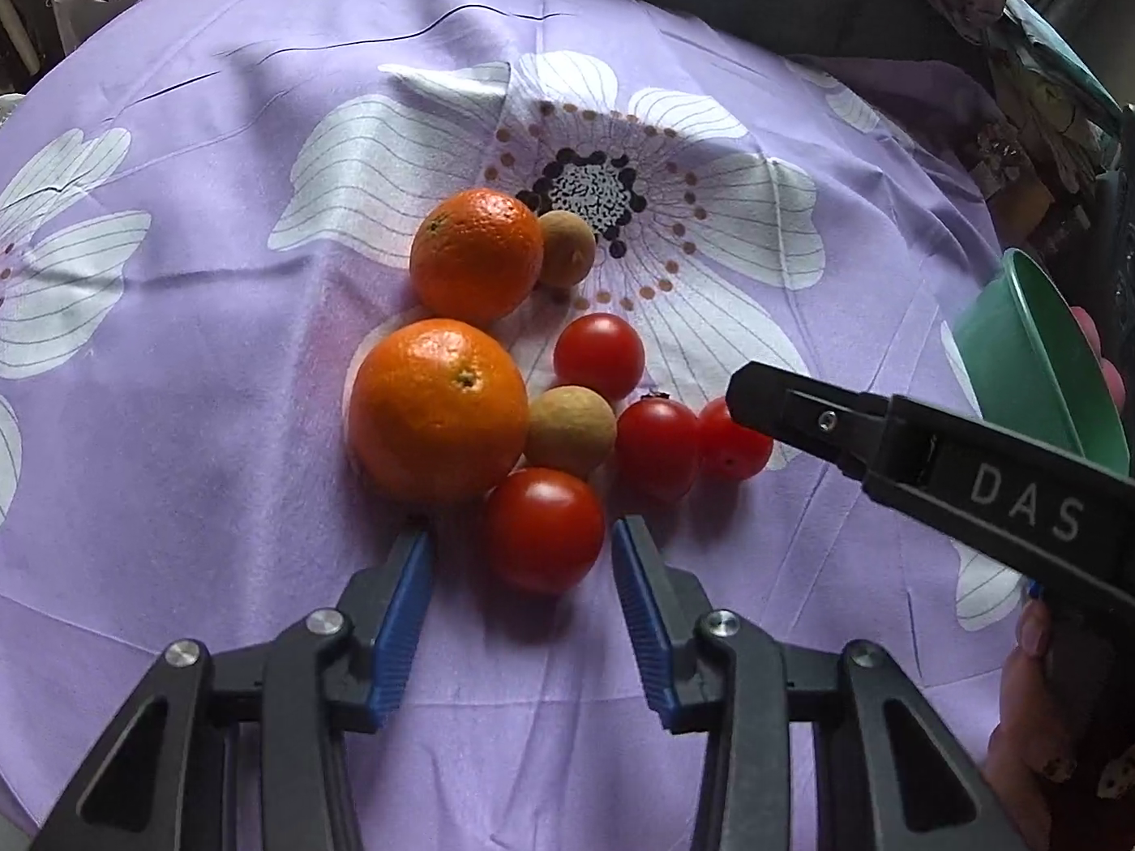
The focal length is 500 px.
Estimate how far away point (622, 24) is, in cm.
29.7
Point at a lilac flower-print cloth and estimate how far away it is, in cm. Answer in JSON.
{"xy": [126, 332], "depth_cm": 12.7}
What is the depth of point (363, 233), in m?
0.14
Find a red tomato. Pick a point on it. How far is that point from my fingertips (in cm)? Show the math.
Where the fingertips would meet: at (532, 534), depth ≈ 13.1 cm
Red tomato: at (546, 526), depth ≈ 11.3 cm
Forward = object depth − fingertip depth = 11.3 − 13.1 = -1.8 cm
Right of the fingertips ≈ 0.3 cm
Down from the fingertips ≈ -0.7 cm
Distance = √(forward² + right² + down²) = √((-1.8)² + 0.3² + (-0.7)²) = 2.0 cm
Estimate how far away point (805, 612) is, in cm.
13.8
